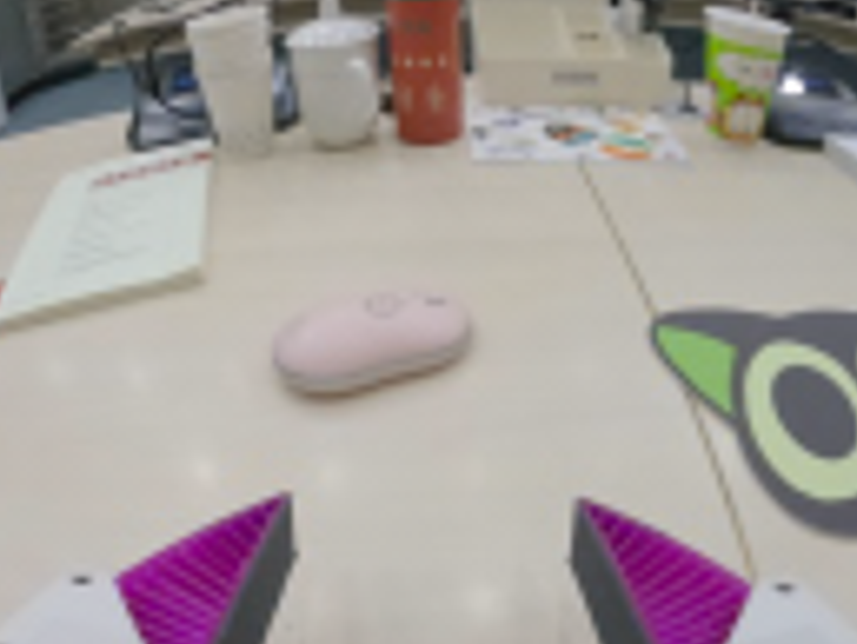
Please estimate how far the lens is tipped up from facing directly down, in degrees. 49 degrees.
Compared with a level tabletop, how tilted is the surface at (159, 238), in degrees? 1 degree.
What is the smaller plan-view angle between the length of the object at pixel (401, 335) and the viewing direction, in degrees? 80 degrees.
